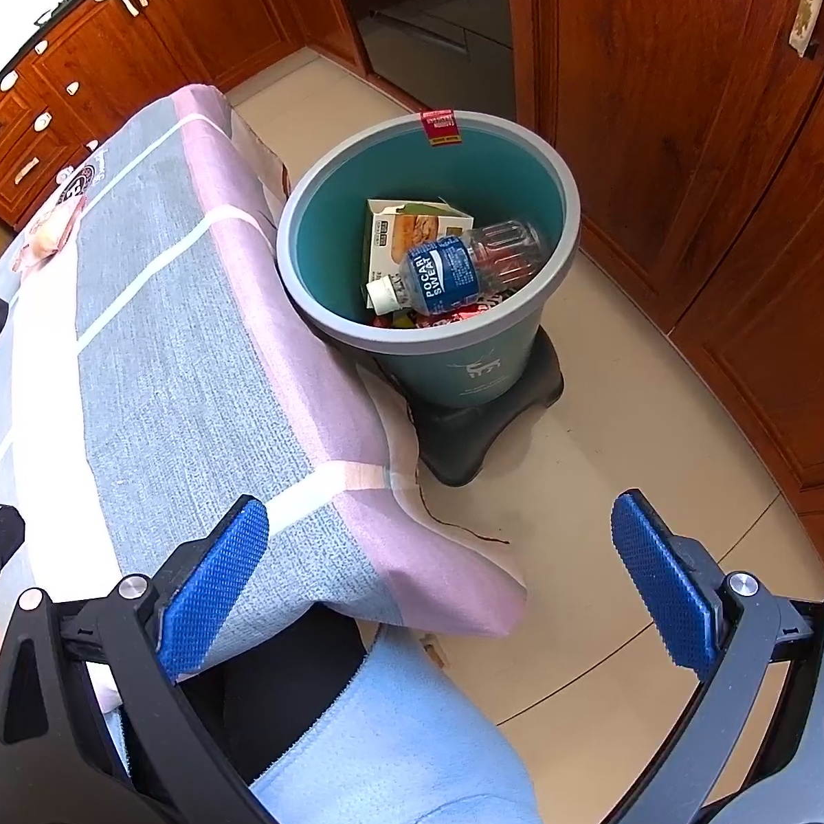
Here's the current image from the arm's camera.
- How wide is the plastic bottle from the gripper's point of view?
Options: 6.0 centimeters | 3.7 centimeters | 9.7 centimeters
- 6.0 centimeters
- Tell me how long the plastic bottle is, end to end.
Options: 34.4 centimeters | 23.2 centimeters | 15.7 centimeters
- 15.7 centimeters
- How far off is the teal bin located at (501,174) from the plastic bottle located at (451,273)?
Options: 2.5 centimeters | 5.5 centimeters | 26.0 centimeters | 11.9 centimeters
- 11.9 centimeters
